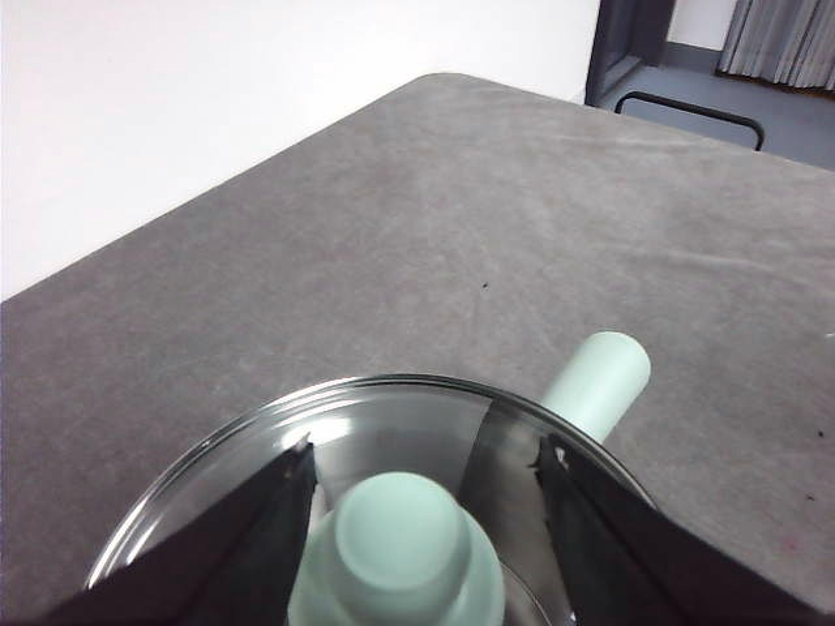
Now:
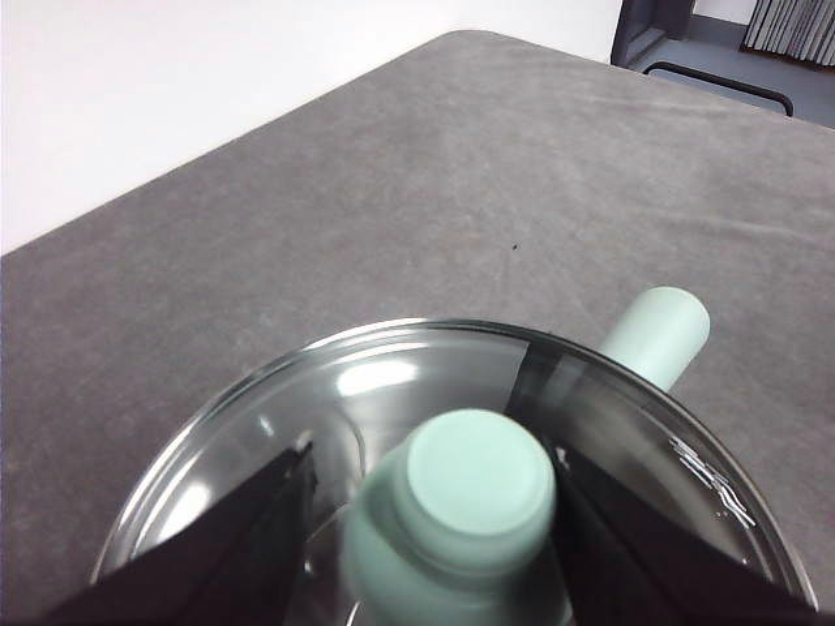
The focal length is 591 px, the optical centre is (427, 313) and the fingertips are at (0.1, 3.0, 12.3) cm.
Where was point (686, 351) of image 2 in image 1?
[625, 394]
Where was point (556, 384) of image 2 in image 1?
[504, 434]
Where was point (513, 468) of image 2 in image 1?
[427, 529]
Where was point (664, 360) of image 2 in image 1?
[604, 404]
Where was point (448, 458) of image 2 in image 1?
[371, 520]
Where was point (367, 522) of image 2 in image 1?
[304, 578]
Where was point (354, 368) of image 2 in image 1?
[311, 424]
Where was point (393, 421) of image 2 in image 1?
[352, 472]
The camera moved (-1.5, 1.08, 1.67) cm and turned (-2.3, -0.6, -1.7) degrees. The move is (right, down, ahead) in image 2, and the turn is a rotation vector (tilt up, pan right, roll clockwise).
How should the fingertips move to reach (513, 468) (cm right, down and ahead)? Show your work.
In image 1: (427, 529)
Lens distortion: small
Without the rotation = (427, 529) rotated by (2.3, 0.6, 1.7) degrees = (427, 502)
Parallax in x = 427 − 513 = -86 px
Pixels from centre = 427 − 427 = 0 px
Depth = (focal length × move right − pixels from centre × move ahead) / parallax = (591 × (-1.5) − 0 × 1.67) / (-86) = (-886.5 − 0) / (-86) = -886.5 / (-86) = 10.3 cm
Right of the camera = (x − centre x) × depth / focal length = (513 − 427) × 10.3 / 591 = 1.5 cm
Down from the camera = (y − centre y) × depth / focal length = (468 − 313) × 10.3 / 591 = 2.7 cm
From the fingertips = (right, down, depth) − fingertips = (1.5, 2.7, 10.3) − (0.1, 3.0, 12.3) = (1.4, -0.3, -2.0) cm
Between the fingers? yes
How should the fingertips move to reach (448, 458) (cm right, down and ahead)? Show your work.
In image 1: (371, 520)
Lens distortion: small
Without the rotation = (371, 520) rotated by (2.3, 0.6, 1.7) degrees = (372, 492)
Parallax in x = 372 − 448 = -76 px
Pixels from centre = 372 − 427 = -55 px
Depth = (focal length × move right − pixels from centre × move ahead) / parallax = (591 × (-1.5) − (-55) × 1.67) / (-76) = (-886.5 − (-91.85)) / (-76) = -794.65 / (-76) = 10.5 cm
Right of the camera = (x − centre x) × depth / focal length = (448 − 427) × 10.5 / 591 = 0.4 cm
Down from the camera = (y − centre y) × depth / focal length = (458 − 313) × 10.5 / 591 = 2.6 cm
From the fingertips = (right, down, depth) − fingertips = (0.4, 2.6, 10.5) − (0.1, 3.0, 12.3) = (0.3, -0.4, -1.8) cm
Between the fingers? maybe
